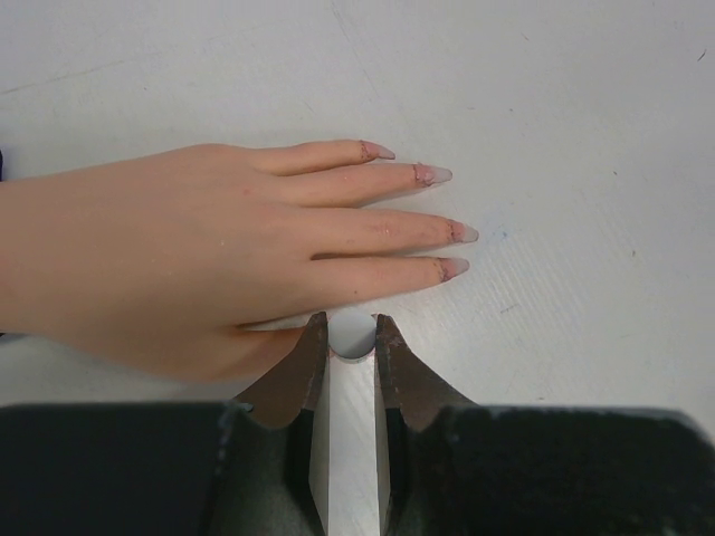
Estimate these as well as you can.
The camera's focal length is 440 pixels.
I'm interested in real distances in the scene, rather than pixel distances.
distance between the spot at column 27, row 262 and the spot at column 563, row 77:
26.9 cm
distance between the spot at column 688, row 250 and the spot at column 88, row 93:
30.9 cm
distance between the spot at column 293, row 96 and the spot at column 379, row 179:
6.2 cm
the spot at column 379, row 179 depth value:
18.5 cm
